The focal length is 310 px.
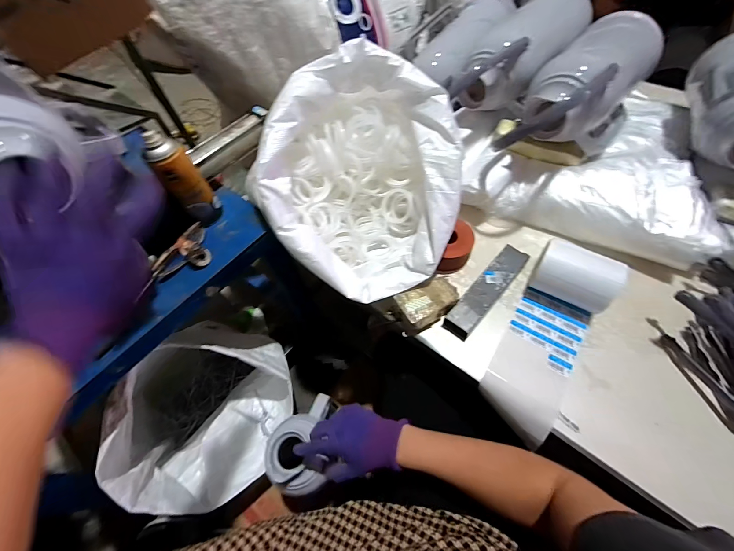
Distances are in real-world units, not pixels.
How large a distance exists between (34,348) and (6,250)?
8.3cm

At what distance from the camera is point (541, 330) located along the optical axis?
1.710 ft

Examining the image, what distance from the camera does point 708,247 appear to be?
49.8 cm

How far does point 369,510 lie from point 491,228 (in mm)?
554

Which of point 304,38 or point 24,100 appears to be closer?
point 24,100

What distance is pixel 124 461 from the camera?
0.64 metres

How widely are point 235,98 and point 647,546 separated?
3.219 feet

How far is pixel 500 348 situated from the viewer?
51.0 centimetres

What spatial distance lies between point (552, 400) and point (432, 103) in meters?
0.49

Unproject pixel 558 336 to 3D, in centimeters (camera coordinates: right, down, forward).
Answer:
(31.7, 10.0, 51.5)

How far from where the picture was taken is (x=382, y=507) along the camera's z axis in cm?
47.8

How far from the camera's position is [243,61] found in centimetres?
63.6

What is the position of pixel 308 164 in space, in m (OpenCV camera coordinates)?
(-0.102, -0.193, 0.540)

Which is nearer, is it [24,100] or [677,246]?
[24,100]

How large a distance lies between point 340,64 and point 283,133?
0.15 m

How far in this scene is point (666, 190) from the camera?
0.52 m

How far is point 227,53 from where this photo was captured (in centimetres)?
61.7

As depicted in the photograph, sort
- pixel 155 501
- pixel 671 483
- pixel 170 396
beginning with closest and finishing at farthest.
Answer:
pixel 671 483 < pixel 155 501 < pixel 170 396

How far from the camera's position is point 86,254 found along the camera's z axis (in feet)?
0.93

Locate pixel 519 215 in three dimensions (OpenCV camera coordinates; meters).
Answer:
(0.303, -0.119, 0.621)

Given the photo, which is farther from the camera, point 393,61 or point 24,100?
point 393,61

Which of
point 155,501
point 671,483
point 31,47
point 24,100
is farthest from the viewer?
point 155,501

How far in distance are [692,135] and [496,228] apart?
1.234 ft
